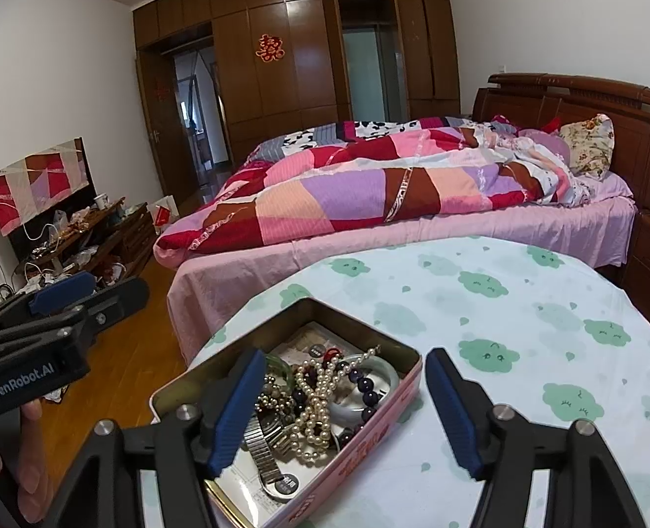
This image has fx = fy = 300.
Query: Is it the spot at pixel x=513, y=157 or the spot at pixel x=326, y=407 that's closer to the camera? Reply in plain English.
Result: The spot at pixel x=326, y=407 is closer to the camera.
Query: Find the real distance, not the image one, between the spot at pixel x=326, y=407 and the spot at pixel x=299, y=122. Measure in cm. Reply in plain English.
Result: That's roughly 325.6 cm.
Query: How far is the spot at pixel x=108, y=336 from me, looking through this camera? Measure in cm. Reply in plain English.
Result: Depth: 133.4 cm.
